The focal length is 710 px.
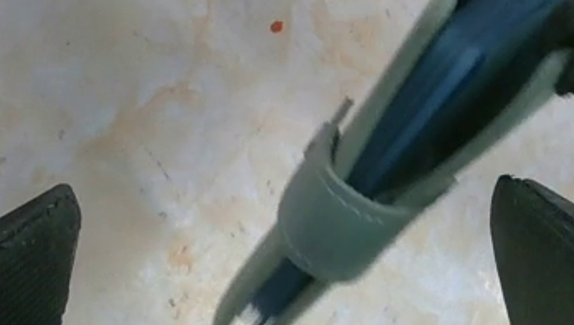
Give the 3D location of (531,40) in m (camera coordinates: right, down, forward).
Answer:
(0.043, -0.022, 0.124)

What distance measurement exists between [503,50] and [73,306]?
0.176 meters

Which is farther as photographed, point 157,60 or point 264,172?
point 264,172

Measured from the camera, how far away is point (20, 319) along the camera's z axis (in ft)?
0.372

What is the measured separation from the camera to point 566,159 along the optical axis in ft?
1.381

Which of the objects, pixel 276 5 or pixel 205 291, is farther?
pixel 276 5

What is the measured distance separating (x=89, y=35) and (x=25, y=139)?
0.045 meters

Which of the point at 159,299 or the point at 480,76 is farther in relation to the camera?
the point at 159,299

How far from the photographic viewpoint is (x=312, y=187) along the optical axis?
0.493 ft

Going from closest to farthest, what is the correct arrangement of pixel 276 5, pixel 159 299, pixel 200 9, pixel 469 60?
pixel 469 60
pixel 159 299
pixel 200 9
pixel 276 5

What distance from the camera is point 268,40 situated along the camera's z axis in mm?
304

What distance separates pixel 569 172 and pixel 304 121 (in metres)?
0.197

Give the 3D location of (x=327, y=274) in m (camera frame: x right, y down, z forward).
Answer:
(0.009, 0.024, 0.160)

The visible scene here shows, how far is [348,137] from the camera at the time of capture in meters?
0.146

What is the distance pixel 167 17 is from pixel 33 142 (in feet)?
0.238

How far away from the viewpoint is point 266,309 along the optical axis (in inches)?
7.14

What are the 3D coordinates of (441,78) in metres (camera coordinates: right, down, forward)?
(0.028, -0.015, 0.129)

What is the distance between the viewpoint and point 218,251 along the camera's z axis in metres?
0.279

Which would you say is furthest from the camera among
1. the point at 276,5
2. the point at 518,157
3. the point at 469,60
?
the point at 518,157

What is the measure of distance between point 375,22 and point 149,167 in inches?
5.51

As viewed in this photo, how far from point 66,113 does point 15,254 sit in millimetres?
147

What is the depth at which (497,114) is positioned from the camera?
130 mm

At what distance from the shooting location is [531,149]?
40.3 cm
